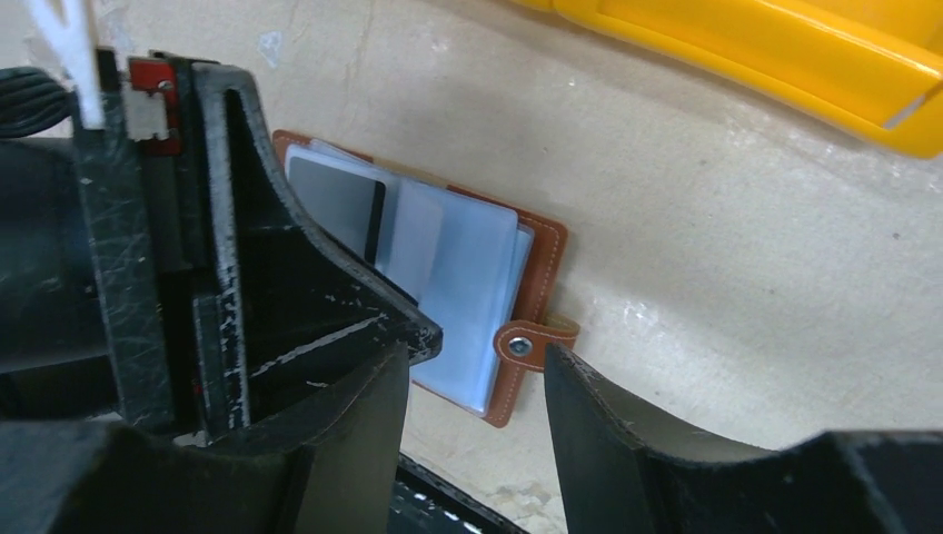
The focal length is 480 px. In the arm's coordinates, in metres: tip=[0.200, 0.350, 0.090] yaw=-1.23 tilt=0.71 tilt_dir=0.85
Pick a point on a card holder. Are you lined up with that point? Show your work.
Card holder: pixel (535, 328)
Going straight down, the gripper lands at: (536, 304)
Gap right in the picture ≈ 0.004 m
Gap up in the picture ≈ -0.008 m
Picture right, in the arm's axes = (cos(yaw), sin(yaw)) = (cos(-1.23), sin(-1.23)) = (0.334, -0.942)
Picture up, in the arm's axes = (-sin(yaw), cos(yaw)) = (0.942, 0.334)
Move = gap right × picture right + gap up × picture up = 0.004 × (0.334, -0.942) + (-0.008) × (0.942, 0.334) = (-0.006, -0.006) m
Goal = tip + move = (0.200, 0.350) + (-0.006, -0.006) = (0.194, 0.344) m
Length of the move = √((-0.006)² + (-0.006)²) = 0.008 m
Lined up (within 0.02 m)? 0.008 < 0.02, so yes
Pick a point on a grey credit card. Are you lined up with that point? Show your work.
Grey credit card: pixel (341, 197)
Going straight down, the gripper lands at: (536, 304)
Gap right in the picture ≈ -0.095 m
Gap up in the picture ≈ 0.044 m
Picture right, in the arm's axes = (cos(yaw), sin(yaw)) = (cos(-1.23), sin(-1.23)) = (0.334, -0.942)
Picture up, in the arm's axes = (-sin(yaw), cos(yaw)) = (0.942, 0.334)
Move = gap right × picture right + gap up × picture up = -0.095 × (0.334, -0.942) + 0.044 × (0.942, 0.334) = (0.010, 0.104) m
Goal = tip + move = (0.200, 0.350) + (0.010, 0.104) = (0.210, 0.454) m
Length of the move = √(0.010² + 0.104²) = 0.104 m
Lined up (within 0.02 m)? 0.104 ≥ 0.02, so no
